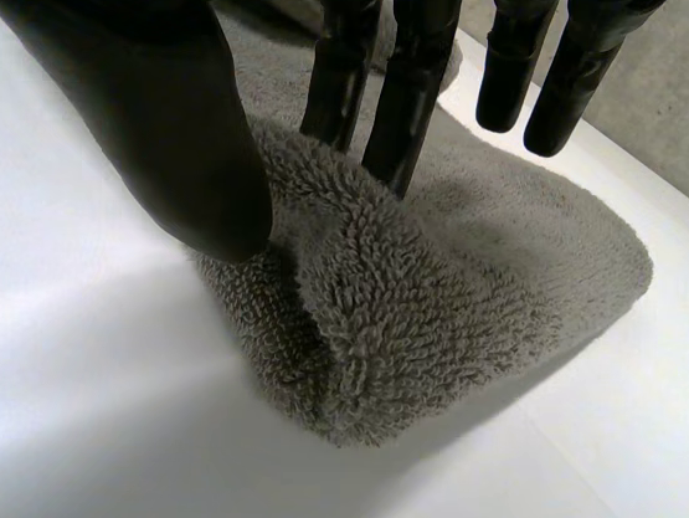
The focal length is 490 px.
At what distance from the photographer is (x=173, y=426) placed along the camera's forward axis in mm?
123

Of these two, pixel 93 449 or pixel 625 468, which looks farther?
pixel 625 468

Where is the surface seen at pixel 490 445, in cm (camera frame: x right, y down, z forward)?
(4.6, 5.9, 15.4)

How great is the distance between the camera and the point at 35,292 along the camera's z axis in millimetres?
135

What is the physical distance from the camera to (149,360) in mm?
131

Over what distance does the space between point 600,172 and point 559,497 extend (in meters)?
0.406

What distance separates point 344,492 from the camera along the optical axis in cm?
12.8

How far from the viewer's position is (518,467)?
0.152 metres

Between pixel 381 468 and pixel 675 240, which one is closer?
pixel 381 468

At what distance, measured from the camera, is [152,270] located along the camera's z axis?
151 millimetres

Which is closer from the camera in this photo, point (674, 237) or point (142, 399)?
point (142, 399)

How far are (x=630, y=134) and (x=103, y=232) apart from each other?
25.34 inches

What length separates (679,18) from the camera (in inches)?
21.60

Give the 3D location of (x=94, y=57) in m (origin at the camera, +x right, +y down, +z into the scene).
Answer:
(-0.031, -0.025, 0.061)

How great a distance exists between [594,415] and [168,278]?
16.0cm

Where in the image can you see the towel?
(459, 285)

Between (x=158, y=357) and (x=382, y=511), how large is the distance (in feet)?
0.237

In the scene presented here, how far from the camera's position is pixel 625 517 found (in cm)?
15.7
